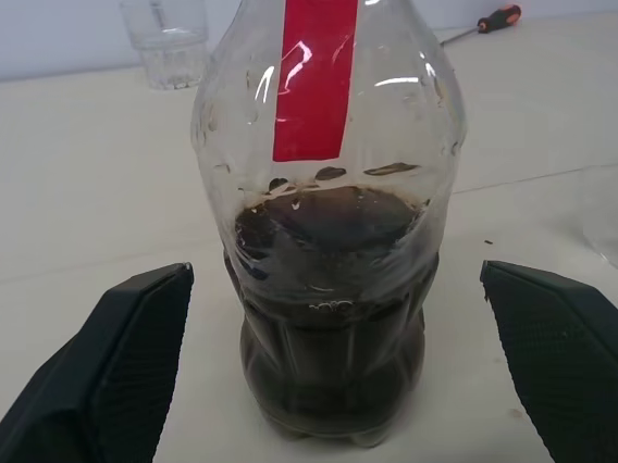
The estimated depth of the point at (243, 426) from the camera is 5.7 in.
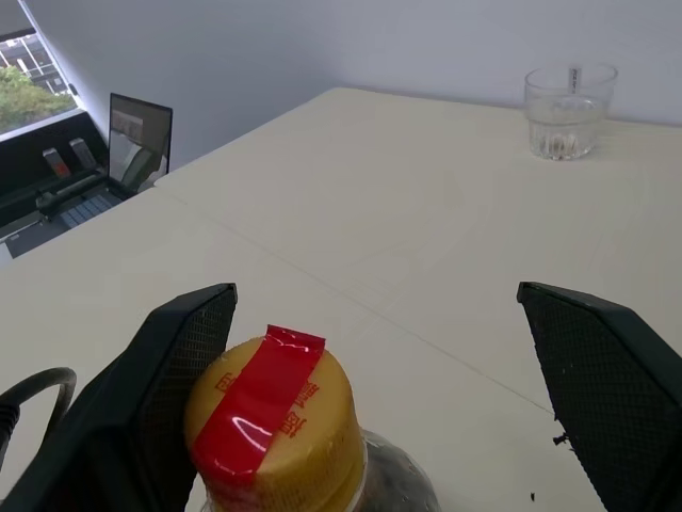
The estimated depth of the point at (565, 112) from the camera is 16.6 in.
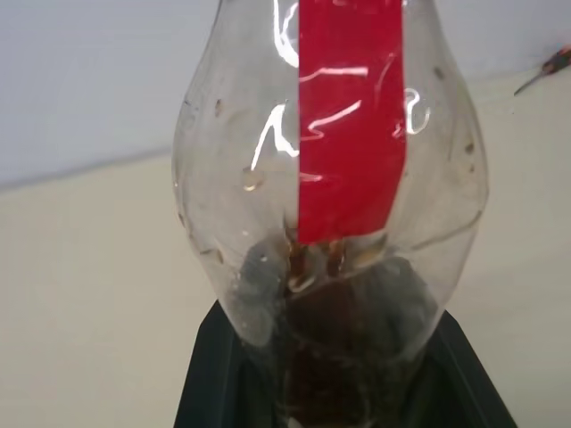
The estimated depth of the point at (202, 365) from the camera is 2.6 in.
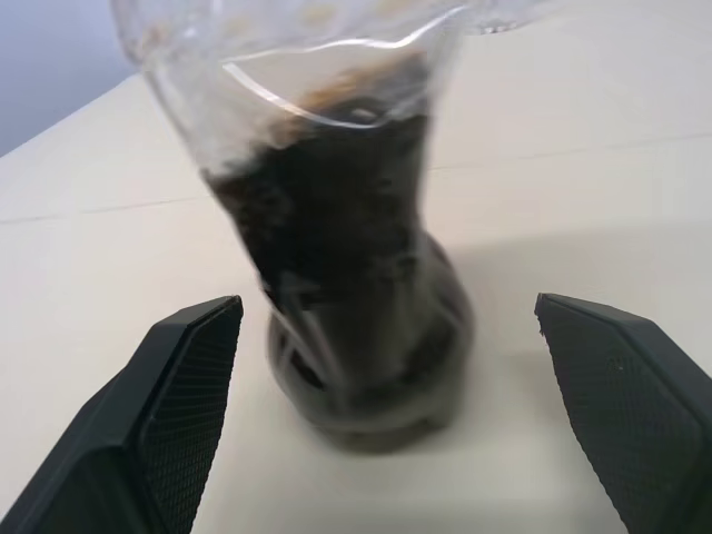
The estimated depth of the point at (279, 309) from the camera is 3.3 in.
